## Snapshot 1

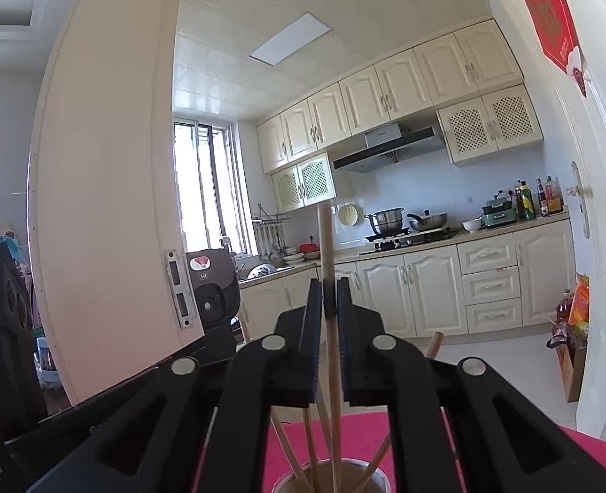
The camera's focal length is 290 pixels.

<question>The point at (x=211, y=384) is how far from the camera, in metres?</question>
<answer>Around 0.07 m.</answer>
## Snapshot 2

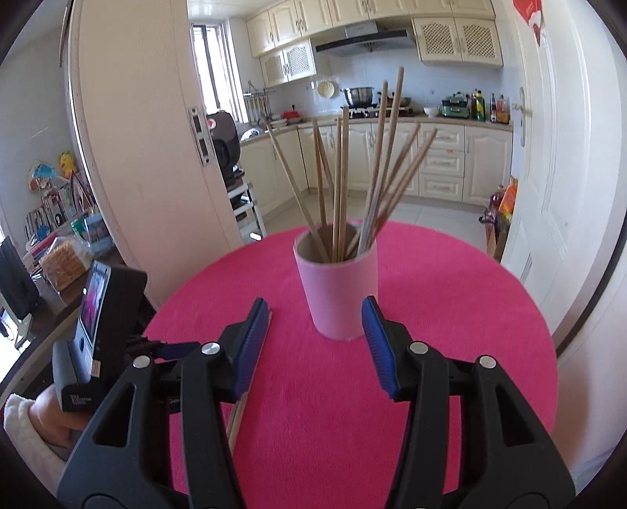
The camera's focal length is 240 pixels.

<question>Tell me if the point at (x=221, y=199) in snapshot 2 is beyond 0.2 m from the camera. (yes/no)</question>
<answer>yes</answer>
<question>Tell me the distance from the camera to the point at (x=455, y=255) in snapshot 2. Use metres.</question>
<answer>About 0.33 m from the camera.</answer>
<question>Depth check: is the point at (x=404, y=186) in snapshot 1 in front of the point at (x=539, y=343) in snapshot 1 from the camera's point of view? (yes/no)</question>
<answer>no</answer>
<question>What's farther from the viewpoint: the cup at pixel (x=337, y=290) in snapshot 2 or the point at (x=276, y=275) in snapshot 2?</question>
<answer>The point at (x=276, y=275) in snapshot 2 is further away.</answer>
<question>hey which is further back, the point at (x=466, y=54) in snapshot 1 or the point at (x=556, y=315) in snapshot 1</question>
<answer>My answer is the point at (x=466, y=54) in snapshot 1.</answer>
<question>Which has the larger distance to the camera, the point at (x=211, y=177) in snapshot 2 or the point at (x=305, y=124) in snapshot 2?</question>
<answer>The point at (x=305, y=124) in snapshot 2 is further.</answer>
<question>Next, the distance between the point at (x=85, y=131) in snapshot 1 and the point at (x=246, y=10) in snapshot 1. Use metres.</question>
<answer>~1.47 m</answer>
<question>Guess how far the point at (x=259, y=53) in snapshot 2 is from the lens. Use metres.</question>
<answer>2.11 m, roughly.</answer>
